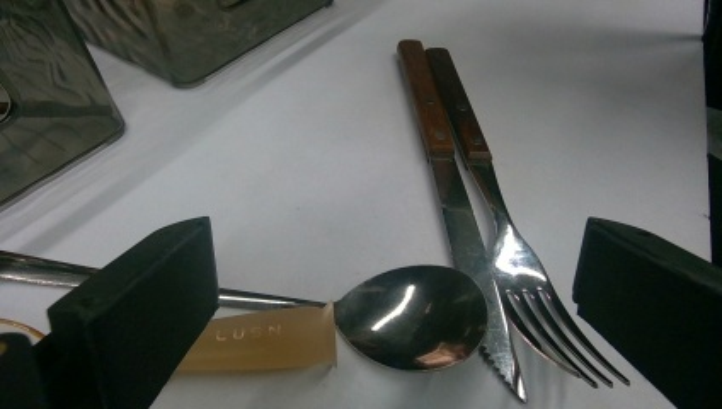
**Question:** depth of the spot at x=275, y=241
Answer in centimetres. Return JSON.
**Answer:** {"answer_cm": 15.0}

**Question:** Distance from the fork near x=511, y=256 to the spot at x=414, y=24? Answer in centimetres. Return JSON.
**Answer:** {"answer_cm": 20.1}

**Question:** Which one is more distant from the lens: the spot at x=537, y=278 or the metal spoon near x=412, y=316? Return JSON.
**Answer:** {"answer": "spot at x=537, y=278"}

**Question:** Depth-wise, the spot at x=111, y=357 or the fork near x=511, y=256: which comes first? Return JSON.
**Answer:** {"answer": "spot at x=111, y=357"}

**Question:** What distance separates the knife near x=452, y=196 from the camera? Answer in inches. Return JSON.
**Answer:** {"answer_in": 6.5}

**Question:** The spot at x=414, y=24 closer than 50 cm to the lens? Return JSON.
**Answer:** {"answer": true}

